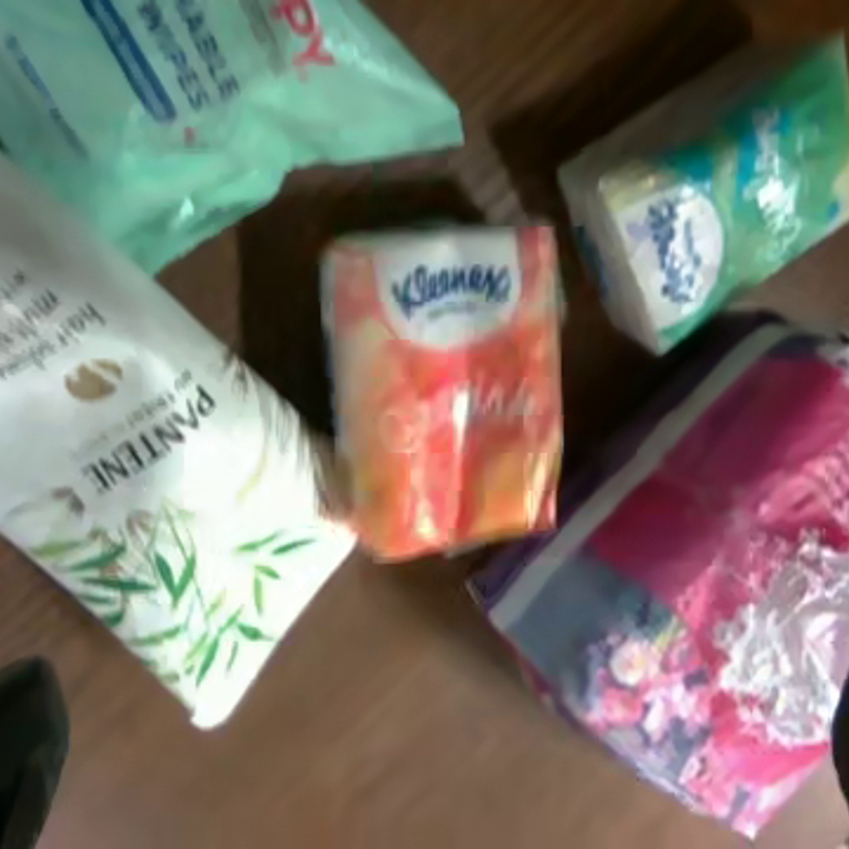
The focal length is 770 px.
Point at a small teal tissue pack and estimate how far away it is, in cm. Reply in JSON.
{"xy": [711, 194], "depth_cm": 18.1}
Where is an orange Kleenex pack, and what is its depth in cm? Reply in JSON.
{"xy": [446, 387], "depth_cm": 17.6}
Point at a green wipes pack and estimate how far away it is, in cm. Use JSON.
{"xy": [187, 95], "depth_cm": 13.2}
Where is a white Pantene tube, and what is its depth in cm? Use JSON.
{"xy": [3, 404], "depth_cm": 14.3}
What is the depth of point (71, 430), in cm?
14.8
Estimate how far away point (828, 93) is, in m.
0.187
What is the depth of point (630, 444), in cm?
21.8
